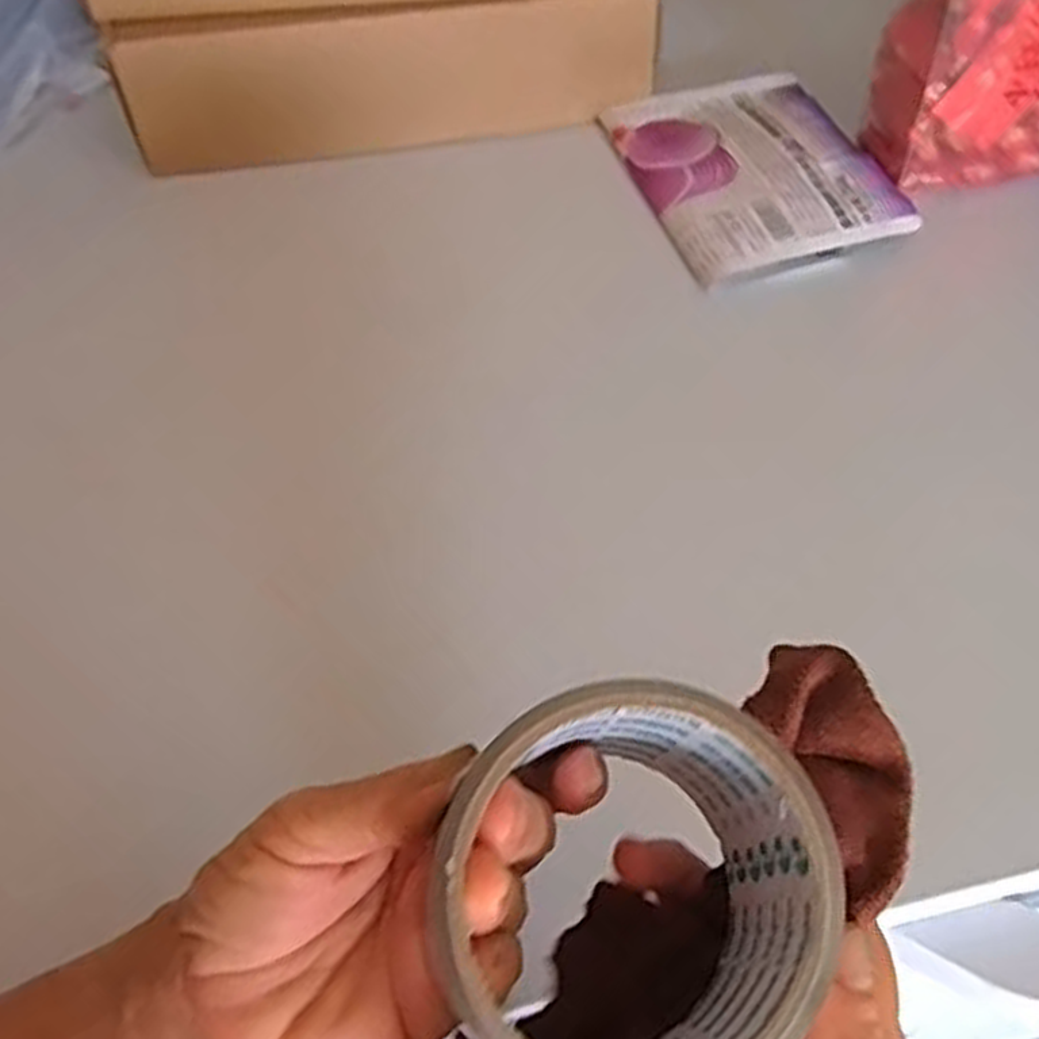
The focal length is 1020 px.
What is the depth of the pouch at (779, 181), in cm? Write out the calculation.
Endpoints: (599, 120), (921, 224)
Real size: about 20.6 cm
Size in pixels = sqrt((921 - 599)^2 + (224 - 120)^2) = 338 px
Depth = focal length * real size / size in pixels = 1020 * 20.6 / 338 = 62.2 cm
